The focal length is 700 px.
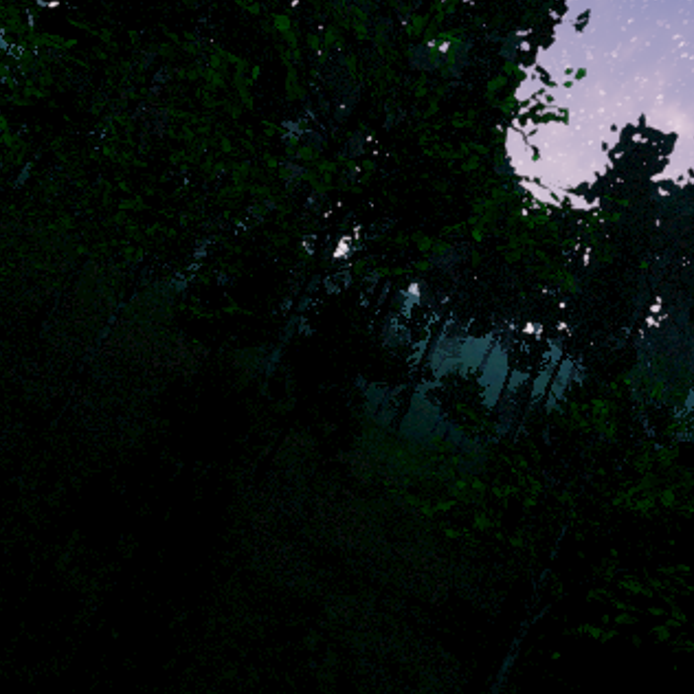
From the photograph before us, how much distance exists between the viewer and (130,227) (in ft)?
47.1

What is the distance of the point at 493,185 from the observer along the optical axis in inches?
866

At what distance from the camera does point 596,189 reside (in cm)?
6583

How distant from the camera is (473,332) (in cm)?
6381

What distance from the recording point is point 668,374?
7072cm

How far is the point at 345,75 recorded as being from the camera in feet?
223

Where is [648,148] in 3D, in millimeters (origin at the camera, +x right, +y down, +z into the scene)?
(30053, -19811, 64506)

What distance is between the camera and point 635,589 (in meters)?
8.98

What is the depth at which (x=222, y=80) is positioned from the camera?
1543 cm

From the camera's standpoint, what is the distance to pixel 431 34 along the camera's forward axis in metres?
18.1
